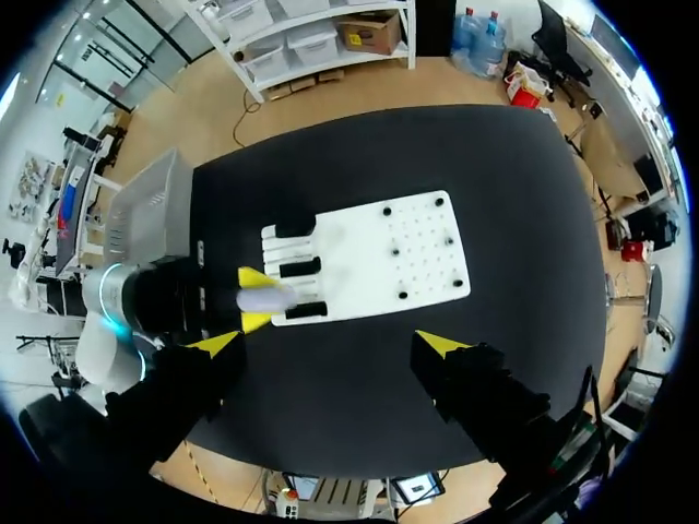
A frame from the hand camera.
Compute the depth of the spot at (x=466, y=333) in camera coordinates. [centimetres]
27.8 cm

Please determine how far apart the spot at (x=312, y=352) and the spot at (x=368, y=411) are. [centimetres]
12.9 cm

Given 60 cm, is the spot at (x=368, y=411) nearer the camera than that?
Yes

